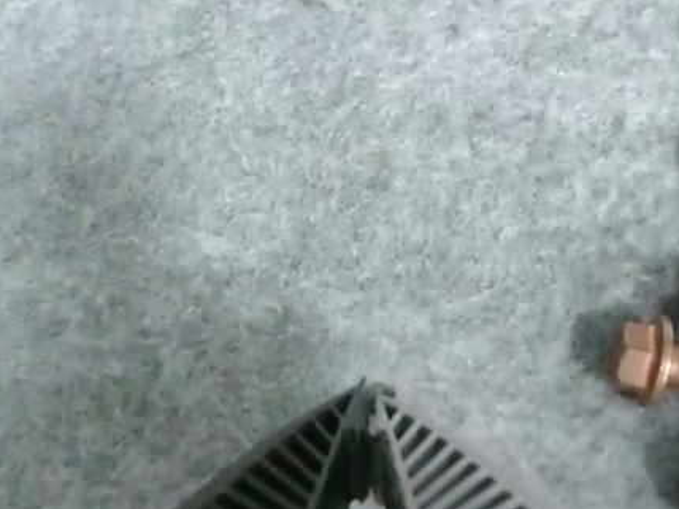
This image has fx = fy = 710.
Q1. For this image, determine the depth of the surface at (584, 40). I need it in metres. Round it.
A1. I'd estimate 0.19 m.

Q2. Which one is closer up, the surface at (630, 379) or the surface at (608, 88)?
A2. It's the surface at (630, 379).

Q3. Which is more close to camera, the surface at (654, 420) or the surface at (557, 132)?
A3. The closer one is the surface at (654, 420).

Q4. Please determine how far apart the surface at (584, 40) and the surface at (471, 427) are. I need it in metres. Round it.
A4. 0.11 m

